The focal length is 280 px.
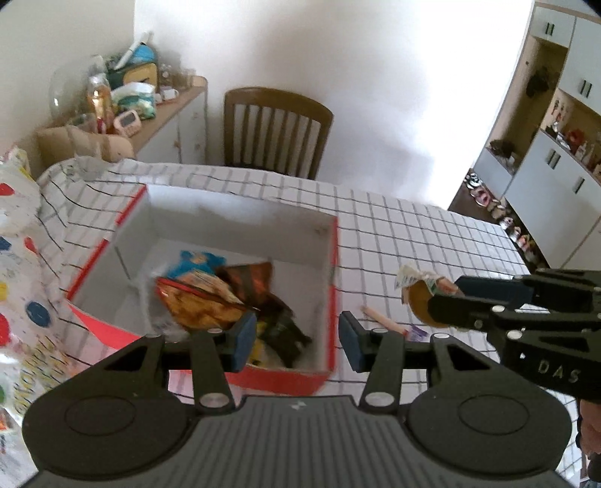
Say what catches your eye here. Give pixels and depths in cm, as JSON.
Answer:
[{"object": "orange chip bag", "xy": [203, 300], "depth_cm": 26.9}, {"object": "blue packet", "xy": [198, 260], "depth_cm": 34.5}]

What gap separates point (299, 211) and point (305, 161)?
810 millimetres

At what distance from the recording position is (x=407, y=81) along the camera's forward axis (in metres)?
0.921

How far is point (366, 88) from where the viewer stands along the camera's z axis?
3.163 ft

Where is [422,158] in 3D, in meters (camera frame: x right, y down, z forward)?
(0.582, -0.427, 1.176)

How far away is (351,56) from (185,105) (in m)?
0.636

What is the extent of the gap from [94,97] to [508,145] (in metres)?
3.281

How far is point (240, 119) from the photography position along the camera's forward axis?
1.061m

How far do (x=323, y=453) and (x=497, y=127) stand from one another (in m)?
3.315

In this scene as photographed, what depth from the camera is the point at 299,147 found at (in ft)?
3.572

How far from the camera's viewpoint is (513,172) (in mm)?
1989

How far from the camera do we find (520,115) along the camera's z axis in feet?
6.582

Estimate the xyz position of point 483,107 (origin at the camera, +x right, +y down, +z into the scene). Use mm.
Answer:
(841, -642, 941)

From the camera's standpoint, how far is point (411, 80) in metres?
0.916

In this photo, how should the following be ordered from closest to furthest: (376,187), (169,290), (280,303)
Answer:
(169,290)
(280,303)
(376,187)

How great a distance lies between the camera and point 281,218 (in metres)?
0.373

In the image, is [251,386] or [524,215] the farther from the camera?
[524,215]

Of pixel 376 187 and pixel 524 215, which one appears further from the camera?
pixel 524 215
